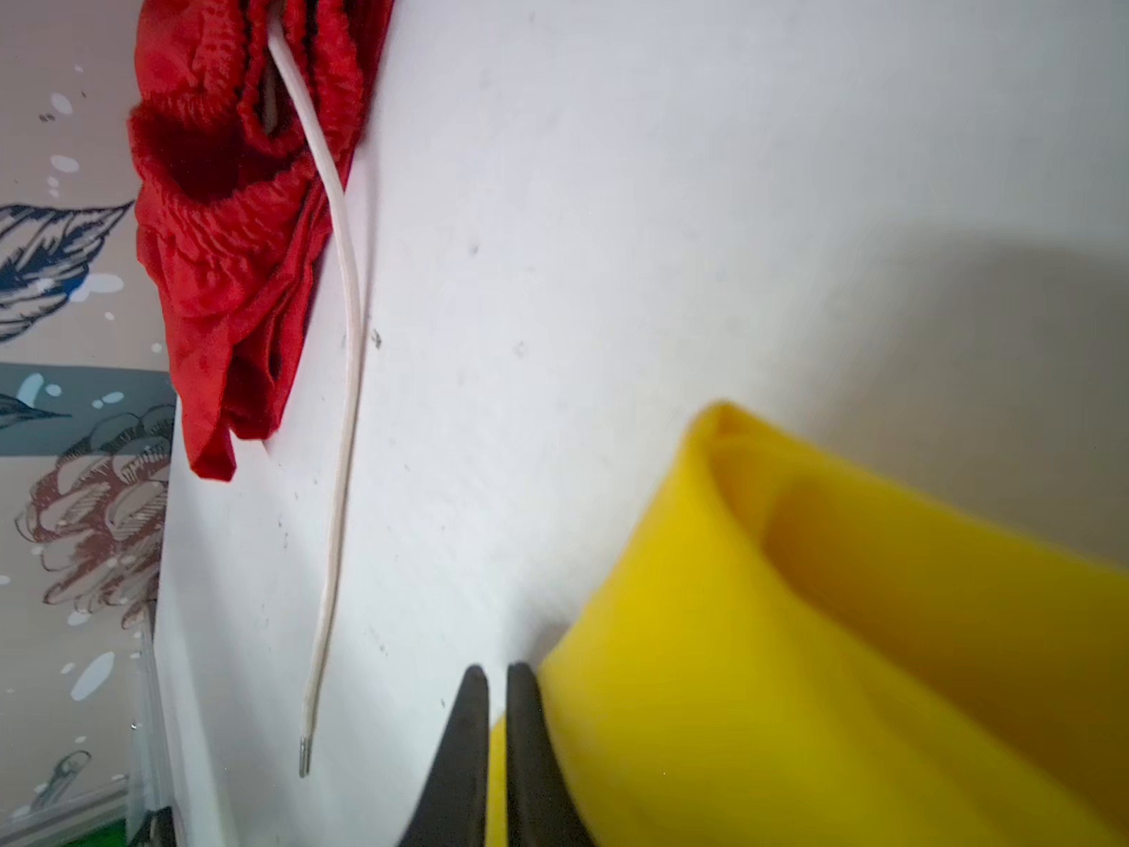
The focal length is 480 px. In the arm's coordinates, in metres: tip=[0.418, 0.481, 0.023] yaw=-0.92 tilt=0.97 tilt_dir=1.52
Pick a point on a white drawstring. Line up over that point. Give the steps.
White drawstring: pixel (277, 45)
Where the gripper would land: (517, 678)
Gap right in the picture ≈ -0.067 m
Gap up in the picture ≈ 0.158 m
Picture right, in the arm's axes = (cos(yaw), sin(yaw)) = (cos(-0.92), sin(-0.92)) = (0.606, -0.796)
Picture up, in the arm's axes = (-sin(yaw), cos(yaw)) = (0.796, 0.606)
Move = gap right × picture right + gap up × picture up = -0.067 × (0.606, -0.796) + 0.158 × (0.796, 0.606) = (0.085, 0.149) m
Goal = tip + move = (0.418, 0.481) + (0.085, 0.149) = (0.503, 0.630) m
Distance to move = √(0.085² + 0.149²) = 0.172 m
Lined up before moving (within 0.02 m)? 0.172 ≥ 0.02, so no
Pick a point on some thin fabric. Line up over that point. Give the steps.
Thin fabric: pixel (230, 209)
Where the gripper would land: (517, 678)
Gap right in the picture ≈ -0.087 m
Gap up in the picture ≈ 0.115 m
Picture right, in the arm's axes = (cos(yaw), sin(yaw)) = (cos(-0.92), sin(-0.92)) = (0.606, -0.796)
Picture up, in the arm's axes = (-sin(yaw), cos(yaw)) = (0.796, 0.606)
Move = gap right × picture right + gap up × picture up = -0.087 × (0.606, -0.796) + 0.115 × (0.796, 0.606) = (0.039, 0.139) m
Goal = tip + move = (0.418, 0.481) + (0.039, 0.139) = (0.457, 0.620) m
Distance to move = √(0.039² + 0.139²) = 0.144 m
Lined up before moving (within 0.02 m)? 0.144 ≥ 0.02, so no
